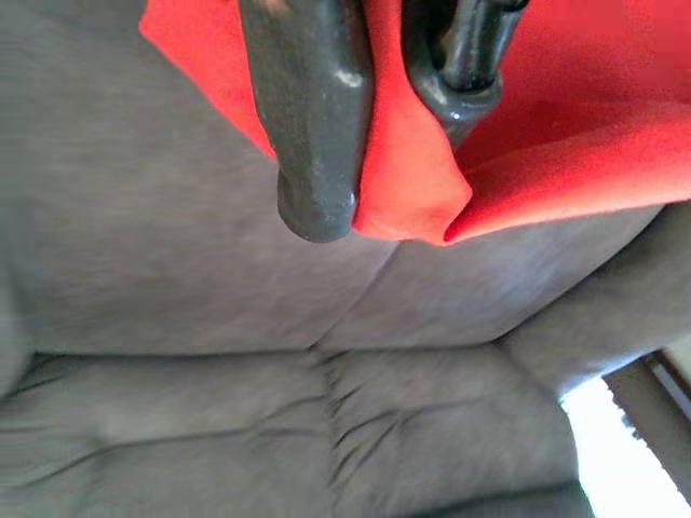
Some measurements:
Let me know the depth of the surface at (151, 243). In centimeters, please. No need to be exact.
Its depth is about 45 cm.

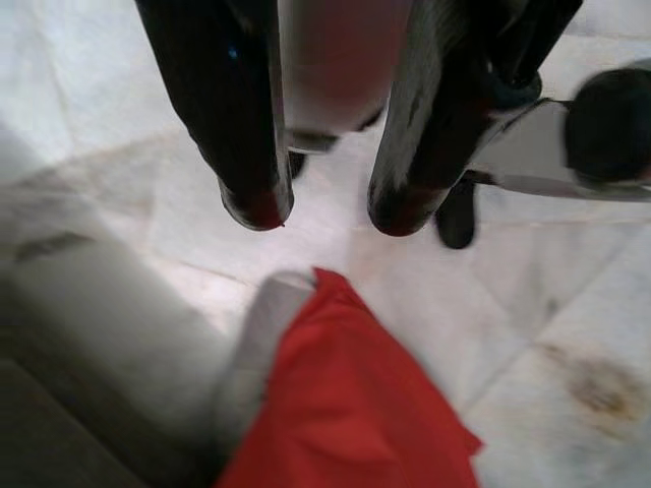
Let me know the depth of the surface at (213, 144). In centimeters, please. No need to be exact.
Its depth is about 6 cm.

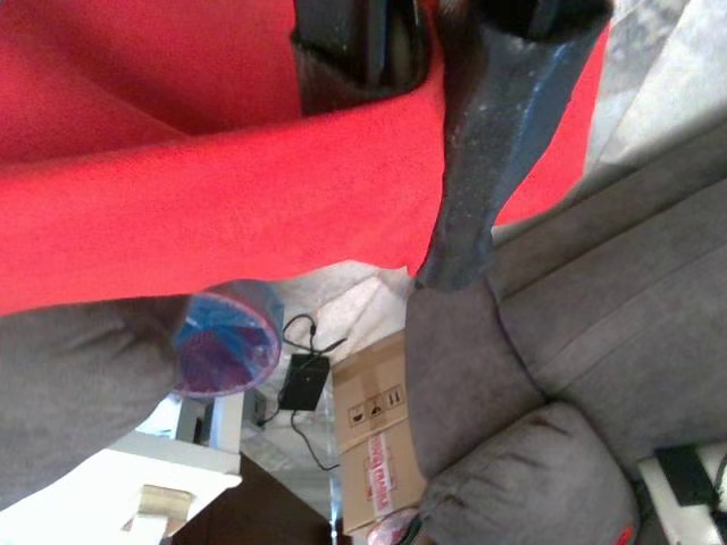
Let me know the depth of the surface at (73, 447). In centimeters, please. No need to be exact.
Its depth is about 36 cm.

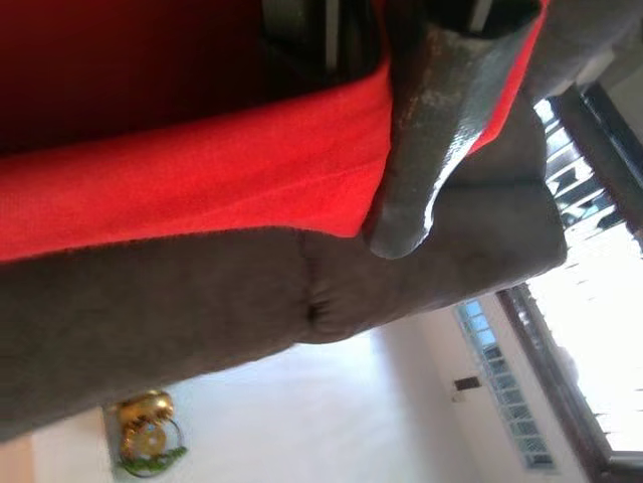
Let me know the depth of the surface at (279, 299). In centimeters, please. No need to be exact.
Its depth is about 57 cm.

